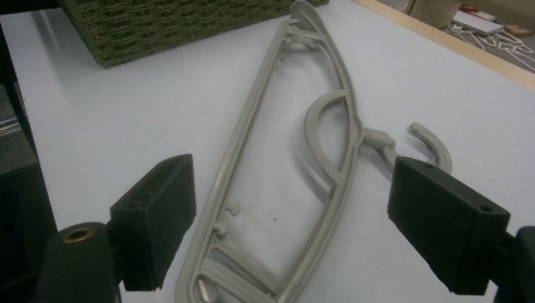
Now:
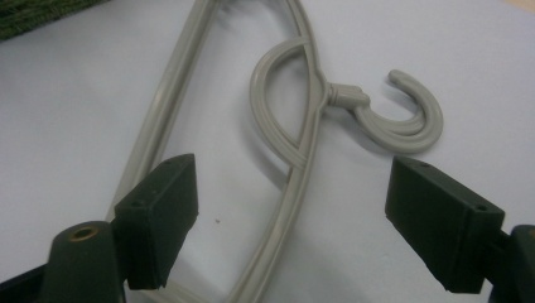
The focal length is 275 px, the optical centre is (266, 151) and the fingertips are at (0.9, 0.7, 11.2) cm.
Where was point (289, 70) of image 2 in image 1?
[331, 114]
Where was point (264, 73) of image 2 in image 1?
[317, 112]
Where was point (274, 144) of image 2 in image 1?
[322, 166]
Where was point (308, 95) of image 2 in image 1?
[348, 134]
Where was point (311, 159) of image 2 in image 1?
[350, 181]
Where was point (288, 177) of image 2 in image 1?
[332, 193]
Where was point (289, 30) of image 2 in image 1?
[332, 84]
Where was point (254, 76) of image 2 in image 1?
[308, 113]
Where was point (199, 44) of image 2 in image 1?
[263, 86]
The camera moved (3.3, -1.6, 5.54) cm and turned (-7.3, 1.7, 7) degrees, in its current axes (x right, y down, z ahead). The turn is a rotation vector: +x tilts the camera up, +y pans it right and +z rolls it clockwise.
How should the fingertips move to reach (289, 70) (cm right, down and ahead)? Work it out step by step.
Match in image 1: (331, 114)
Lens distortion: small
Corrected for the turn = (331, 114) rotated by (7.3, -1.7, -7) degrees = (317, 71)
Shift in x = 317 − 289 = 28 px
Pixels from centre = 317 − 266 = 51 px
Depth = (focal length × move right − pixels from centre × move ahead) ÷ shift = (275 × 3.3 − 51 × 5.54) ÷ 28 = (907.5 − 282.54) ÷ 28 = 624.96 ÷ 28 = 22.3 cm
Right of the camera = (x − centre x) × depth ÷ focal length = (289 − 266) × 22.3 ÷ 275 = 1.9 cm
Down from the camera = (y − centre y) × depth ÷ focal length = (70 − 151) × 22.3 ÷ 275 = -6.6 cm
From the fingertips = (right, down, depth) − fingertips = (1.9, -6.6, 22.3) − (0.9, 0.7, 11.2) = (1.0, -7.3, 11.1) cm
Between the fingers? no
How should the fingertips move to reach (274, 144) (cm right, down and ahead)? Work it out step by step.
Match in image 1: (322, 166)
Lens distortion: small
Corrected for the turn = (322, 166) rotated by (7.3, -1.7, -7) degrees = (313, 125)
Shift in x = 313 − 274 = 39 px
Pixels from centre = 313 − 266 = 47 px
Depth = (focal length × move right − pixels from centre × move ahead) ÷ shift = (275 × 3.3 − 47 × 5.54) ÷ 39 = (907.5 − 260.38) ÷ 39 = 647.12 ÷ 39 = 16.6 cm
Right of the camera = (x − centre x) × depth ÷ focal length = (274 − 266) × 16.6 ÷ 275 = 0.5 cm
Down from the camera = (y − centre y) × depth ÷ focal length = (144 − 151) × 16.6 ÷ 275 = -0.4 cm
From the fingertips = (right, down, depth) − fingertips = (0.5, -0.4, 16.6) − (0.9, 0.7, 11.2) = (-0.4, -1.1, 5.4) cm
Between the fingers? no
